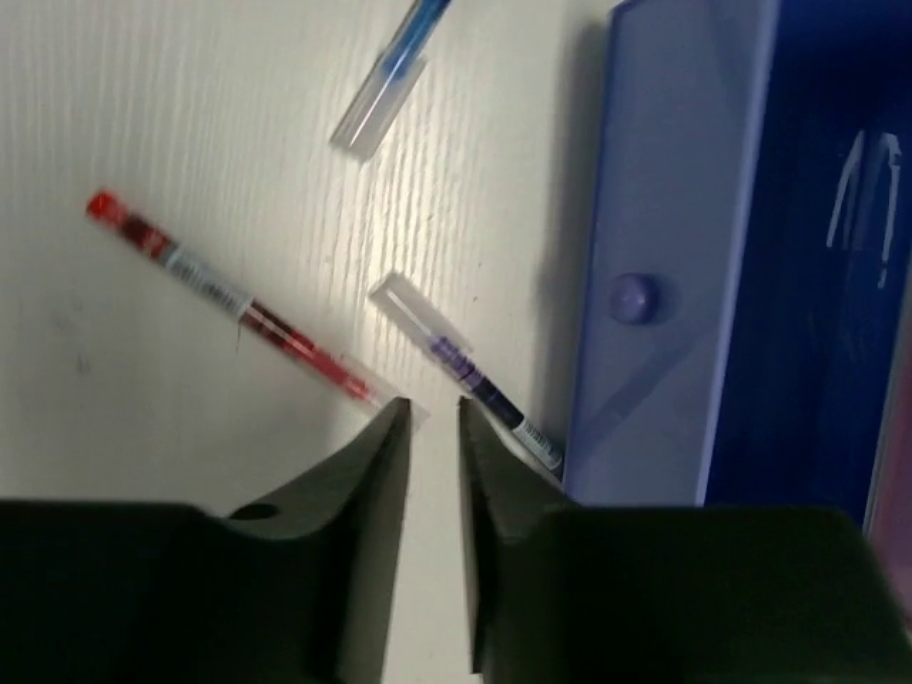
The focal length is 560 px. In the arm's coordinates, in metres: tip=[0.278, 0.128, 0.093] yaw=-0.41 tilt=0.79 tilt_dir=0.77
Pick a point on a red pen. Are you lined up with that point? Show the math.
Red pen: at (352, 378)
Going straight down, the gripper lands at: (370, 358)
Offset right in the picture ≈ -0.008 m
Offset up in the picture ≈ -0.007 m
Picture right, in the arm's axes = (cos(yaw), sin(yaw)) = (cos(-0.41), sin(-0.41)) = (0.917, -0.399)
Picture up, in the arm's axes = (-sin(yaw), cos(yaw)) = (0.399, 0.917)
Move = offset right * picture right + offset up * picture up = -0.008 * (0.917, -0.399) + (-0.007) * (0.399, 0.917) = (-0.010, -0.003) m
New position = tip + move = (0.278, 0.128) + (-0.010, -0.003) = (0.268, 0.125) m
Length of the move = sqrt((-0.010)^2 + (-0.003)^2) = 0.010 m
Lined up (within 0.02 m)? 0.010 < 0.02, so yes
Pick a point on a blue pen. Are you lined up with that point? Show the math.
Blue pen: at (396, 70)
Going straight down, the gripper lands at: (370, 358)
Offset right in the picture ≈ 0.010 m
Offset up in the picture ≈ 0.107 m
Picture right, in the arm's axes = (cos(yaw), sin(yaw)) = (cos(-0.41), sin(-0.41)) = (0.917, -0.399)
Picture up, in the arm's axes = (-sin(yaw), cos(yaw)) = (0.399, 0.917)
Move = offset right * picture right + offset up * picture up = 0.010 * (0.917, -0.399) + 0.107 * (0.399, 0.917) = (0.052, 0.094) m
New position = tip + move = (0.278, 0.128) + (0.052, 0.094) = (0.330, 0.222) m
Length of the move = sqrt(0.052^2 + 0.094^2) = 0.107 m
Lined up (within 0.02 m)? 0.107 >= 0.02, so no
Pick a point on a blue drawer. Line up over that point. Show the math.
Blue drawer: at (767, 381)
Going straight down, the gripper lands at: (370, 358)
Offset right in the picture ≈ 0.205 m
Offset up in the picture ≈ -0.022 m
Picture right, in the arm's axes = (cos(yaw), sin(yaw)) = (cos(-0.41), sin(-0.41)) = (0.917, -0.399)
Picture up, in the arm's axes = (-sin(yaw), cos(yaw)) = (0.399, 0.917)
Move = offset right * picture right + offset up * picture up = 0.205 * (0.917, -0.399) + (-0.022) * (0.399, 0.917) = (0.179, -0.102) m
New position = tip + move = (0.278, 0.128) + (0.179, -0.102) = (0.457, 0.026) m
Length of the move = sqrt(0.179^2 + (-0.102)^2) = 0.206 m
Lined up before moving (within 0.02 m)? 0.206 >= 0.02, so no
